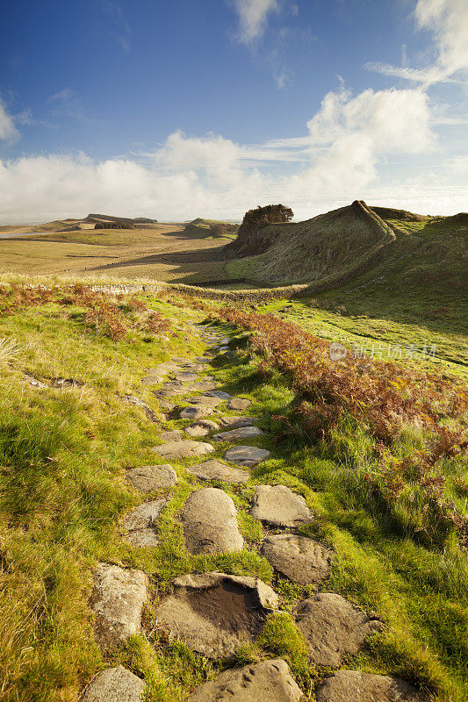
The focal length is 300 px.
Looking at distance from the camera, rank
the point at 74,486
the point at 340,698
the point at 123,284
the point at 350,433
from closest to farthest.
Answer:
1. the point at 340,698
2. the point at 74,486
3. the point at 350,433
4. the point at 123,284

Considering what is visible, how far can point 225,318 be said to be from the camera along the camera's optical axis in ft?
70.1

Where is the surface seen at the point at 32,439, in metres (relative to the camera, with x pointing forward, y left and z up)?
(3.80, 2.58, -1.13)

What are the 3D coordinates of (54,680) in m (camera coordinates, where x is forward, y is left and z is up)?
(2.05, 1.24, -2.27)

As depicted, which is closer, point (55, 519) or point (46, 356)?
point (55, 519)

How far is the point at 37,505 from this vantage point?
10.6ft

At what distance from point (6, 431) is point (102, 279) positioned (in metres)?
25.2

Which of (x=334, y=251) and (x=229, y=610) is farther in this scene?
(x=334, y=251)

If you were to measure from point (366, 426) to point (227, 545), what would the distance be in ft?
11.6

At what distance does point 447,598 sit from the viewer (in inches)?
119

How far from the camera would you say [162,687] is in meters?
2.23

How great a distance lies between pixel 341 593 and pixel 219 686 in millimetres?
1479

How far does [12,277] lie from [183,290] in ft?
66.1

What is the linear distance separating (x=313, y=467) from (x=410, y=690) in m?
2.93

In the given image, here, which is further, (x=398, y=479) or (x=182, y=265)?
(x=182, y=265)

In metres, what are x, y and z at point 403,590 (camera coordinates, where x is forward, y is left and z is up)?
(3.13, -1.79, -2.53)

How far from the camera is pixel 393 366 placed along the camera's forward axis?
1180cm

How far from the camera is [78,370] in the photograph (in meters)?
7.16

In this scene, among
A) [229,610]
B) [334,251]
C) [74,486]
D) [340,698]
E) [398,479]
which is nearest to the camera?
[340,698]

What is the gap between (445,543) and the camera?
362 cm

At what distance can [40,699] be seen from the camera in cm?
195

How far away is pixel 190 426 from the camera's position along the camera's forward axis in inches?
267

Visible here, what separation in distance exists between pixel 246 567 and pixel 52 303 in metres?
13.4
